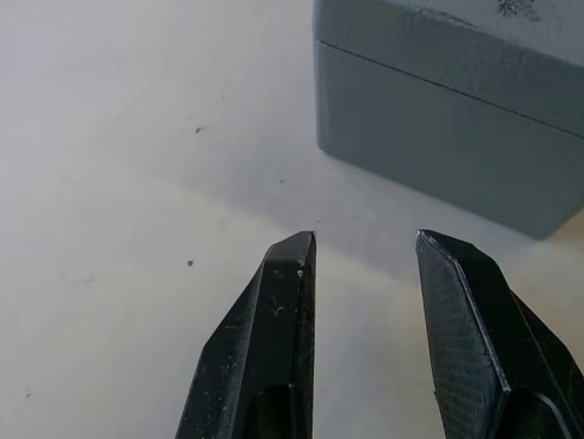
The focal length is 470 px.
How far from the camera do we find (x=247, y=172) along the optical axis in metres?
0.132

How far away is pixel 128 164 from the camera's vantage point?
0.134 metres

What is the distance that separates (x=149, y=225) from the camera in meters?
0.125

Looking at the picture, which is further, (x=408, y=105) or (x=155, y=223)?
(x=155, y=223)

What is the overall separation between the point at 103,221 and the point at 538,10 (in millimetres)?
113

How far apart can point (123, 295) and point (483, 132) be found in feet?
0.306

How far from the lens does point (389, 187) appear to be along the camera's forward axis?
130 millimetres

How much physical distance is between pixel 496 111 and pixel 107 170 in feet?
0.337

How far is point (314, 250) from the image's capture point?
0.299 feet

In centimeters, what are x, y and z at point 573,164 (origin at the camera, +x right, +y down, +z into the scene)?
(6.0, -1.2, 9.4)

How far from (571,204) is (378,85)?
0.175ft

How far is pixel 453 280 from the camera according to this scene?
0.074 metres

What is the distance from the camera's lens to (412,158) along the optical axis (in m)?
0.118

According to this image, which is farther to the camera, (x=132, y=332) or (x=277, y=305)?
(x=132, y=332)

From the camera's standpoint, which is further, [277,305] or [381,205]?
[381,205]

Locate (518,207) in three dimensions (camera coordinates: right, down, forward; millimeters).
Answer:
(58, -3, 114)

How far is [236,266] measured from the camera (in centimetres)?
11.9

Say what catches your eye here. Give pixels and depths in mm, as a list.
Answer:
- lid (510, 8): 82 mm
